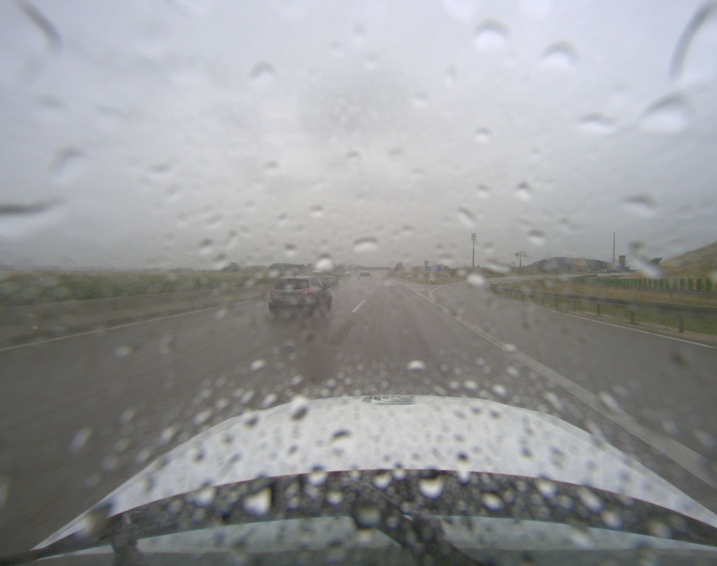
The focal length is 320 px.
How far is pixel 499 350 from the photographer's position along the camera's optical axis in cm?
624

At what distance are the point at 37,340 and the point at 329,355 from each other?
24.5 feet

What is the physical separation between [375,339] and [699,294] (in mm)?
19295

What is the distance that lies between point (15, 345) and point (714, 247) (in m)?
104

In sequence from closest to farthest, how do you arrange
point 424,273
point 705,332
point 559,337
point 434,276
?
1. point 559,337
2. point 705,332
3. point 434,276
4. point 424,273

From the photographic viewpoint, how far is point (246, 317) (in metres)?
10.0

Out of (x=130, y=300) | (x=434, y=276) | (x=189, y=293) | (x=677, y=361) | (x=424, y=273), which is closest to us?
(x=677, y=361)

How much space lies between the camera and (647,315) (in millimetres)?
13250

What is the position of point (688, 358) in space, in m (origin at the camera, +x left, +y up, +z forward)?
(-5.84, -1.32, 5.30)

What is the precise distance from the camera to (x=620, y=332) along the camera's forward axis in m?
7.87

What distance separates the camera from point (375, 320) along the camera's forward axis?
10738 millimetres

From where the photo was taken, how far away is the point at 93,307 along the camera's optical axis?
11.6 m

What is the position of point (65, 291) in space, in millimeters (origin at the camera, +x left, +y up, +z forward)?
(9409, -254, 11301)

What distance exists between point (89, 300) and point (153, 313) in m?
2.64

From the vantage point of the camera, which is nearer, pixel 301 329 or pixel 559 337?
pixel 559 337

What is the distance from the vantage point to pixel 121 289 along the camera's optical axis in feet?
43.7

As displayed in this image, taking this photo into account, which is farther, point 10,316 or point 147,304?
point 147,304

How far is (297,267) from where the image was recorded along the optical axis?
10271mm

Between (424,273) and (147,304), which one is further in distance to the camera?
(424,273)

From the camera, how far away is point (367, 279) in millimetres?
43643

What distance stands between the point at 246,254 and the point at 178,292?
7909mm

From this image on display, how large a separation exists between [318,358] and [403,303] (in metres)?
46.5

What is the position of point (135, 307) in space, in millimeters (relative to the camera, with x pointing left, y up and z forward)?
(8588, -912, 13375)
